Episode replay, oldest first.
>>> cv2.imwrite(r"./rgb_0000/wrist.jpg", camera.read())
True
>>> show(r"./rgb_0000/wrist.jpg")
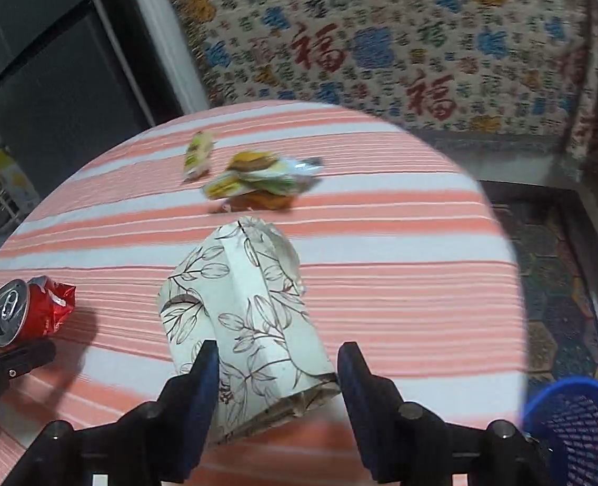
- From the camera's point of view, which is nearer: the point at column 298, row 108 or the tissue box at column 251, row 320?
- The tissue box at column 251, row 320
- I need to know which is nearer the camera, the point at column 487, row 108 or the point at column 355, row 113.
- The point at column 355, row 113
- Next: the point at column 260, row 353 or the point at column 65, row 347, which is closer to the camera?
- The point at column 260, row 353
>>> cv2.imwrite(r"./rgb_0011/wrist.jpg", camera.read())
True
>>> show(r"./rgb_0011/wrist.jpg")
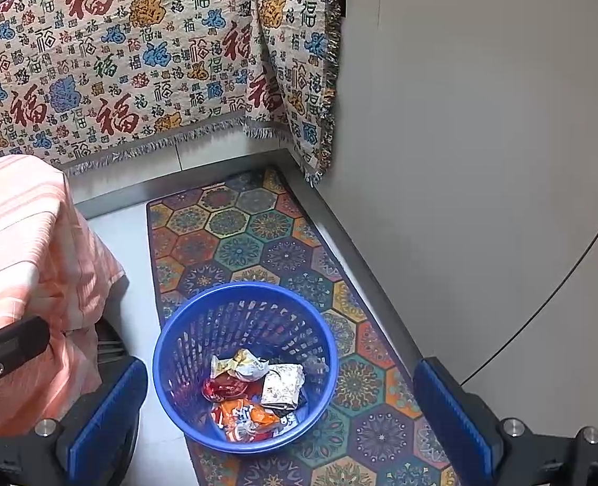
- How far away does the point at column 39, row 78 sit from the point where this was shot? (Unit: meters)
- 0.537 meters
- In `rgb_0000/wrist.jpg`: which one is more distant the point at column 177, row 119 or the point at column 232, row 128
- The point at column 177, row 119
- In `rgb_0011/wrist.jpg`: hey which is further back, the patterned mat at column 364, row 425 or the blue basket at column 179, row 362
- The patterned mat
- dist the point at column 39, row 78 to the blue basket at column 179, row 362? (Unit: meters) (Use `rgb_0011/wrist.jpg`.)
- 0.777 meters
